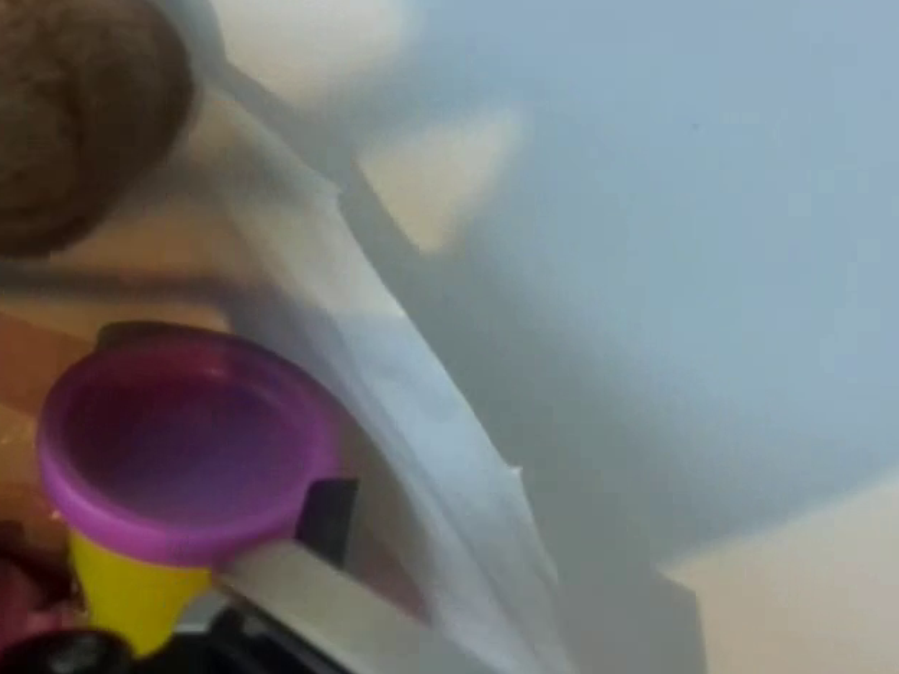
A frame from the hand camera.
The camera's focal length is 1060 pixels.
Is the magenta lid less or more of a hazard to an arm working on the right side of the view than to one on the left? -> Less
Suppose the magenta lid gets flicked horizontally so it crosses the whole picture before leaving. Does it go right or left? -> Right
